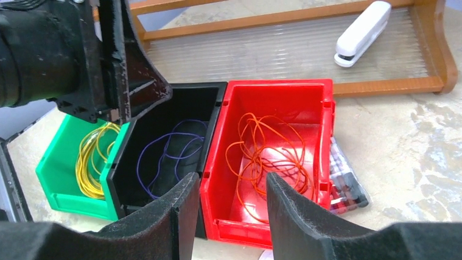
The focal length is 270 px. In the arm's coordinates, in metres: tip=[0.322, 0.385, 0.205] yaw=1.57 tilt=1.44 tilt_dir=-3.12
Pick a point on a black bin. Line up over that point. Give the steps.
Black bin: pixel (193, 106)
Spot straight below the gripper: (271, 244)
Offset right in the picture ≈ -0.089 m
Offset up in the picture ≈ 0.179 m
Picture right, in the arm's axes = (cos(yaw), sin(yaw)) = (cos(1.57), sin(1.57)) = (0.001, 1.000)
Picture up, in the arm's axes = (-sin(yaw), cos(yaw)) = (-1.000, 0.001)
Move = offset right × picture right + offset up × picture up = -0.089 × (0.001, 1.000) + 0.179 × (-1.000, 0.001) = (-0.179, -0.089) m
Target = tip + move = (0.322, 0.385) + (-0.179, -0.089) = (0.143, 0.296) m
Length of the move = √((-0.179)² + (-0.089)²) = 0.200 m
Lined up to begin with (within 0.02 m)? 0.200 ≥ 0.02, so no
